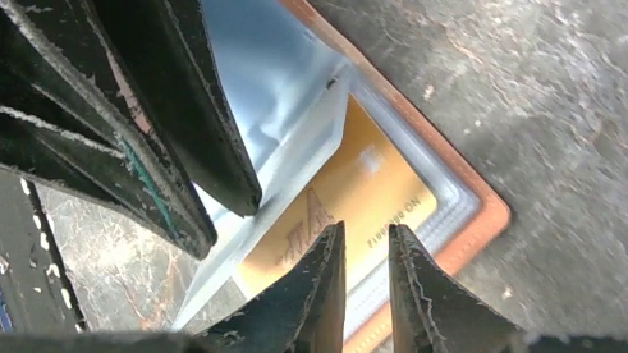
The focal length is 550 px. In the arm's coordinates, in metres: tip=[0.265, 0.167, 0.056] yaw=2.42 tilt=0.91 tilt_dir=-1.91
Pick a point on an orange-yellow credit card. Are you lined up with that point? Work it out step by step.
Orange-yellow credit card: at (365, 191)
Going straight down, the gripper lands at: (420, 216)
Offset right in the image ~ -0.022 m
Offset up in the image ~ 0.007 m
Image right, in the arm's axes = (cos(yaw), sin(yaw)) = (cos(2.42), sin(2.42)) = (-0.751, 0.661)
Image up, in the arm's axes = (-sin(yaw), cos(yaw)) = (-0.661, -0.751)
Move = offset right * image right + offset up * image up = -0.022 * (-0.751, 0.661) + 0.007 * (-0.661, -0.751) = (0.012, -0.020) m
Goal = tip + move = (0.265, 0.167) + (0.012, -0.020) = (0.277, 0.147) m
Distance to move = sqrt(0.012**2 + (-0.020)**2) = 0.023 m
Lined up (within 0.02 m)? 0.023 >= 0.02, so no
